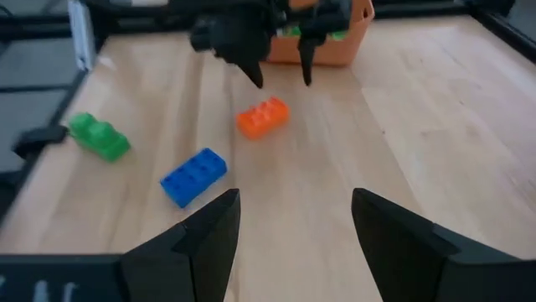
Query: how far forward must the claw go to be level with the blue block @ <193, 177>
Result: 154 mm
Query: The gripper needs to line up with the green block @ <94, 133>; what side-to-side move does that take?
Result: Left by 204 mm
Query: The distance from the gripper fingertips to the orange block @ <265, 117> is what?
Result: 241 mm
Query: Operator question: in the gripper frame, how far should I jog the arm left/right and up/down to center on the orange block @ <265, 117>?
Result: Left by 17 mm, down by 22 mm
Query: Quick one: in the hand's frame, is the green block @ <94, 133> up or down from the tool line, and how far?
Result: Down by 29 mm
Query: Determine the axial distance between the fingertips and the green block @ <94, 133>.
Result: 189 mm
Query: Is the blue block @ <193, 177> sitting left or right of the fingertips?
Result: Left
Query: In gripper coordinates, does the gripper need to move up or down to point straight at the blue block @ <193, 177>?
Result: Down
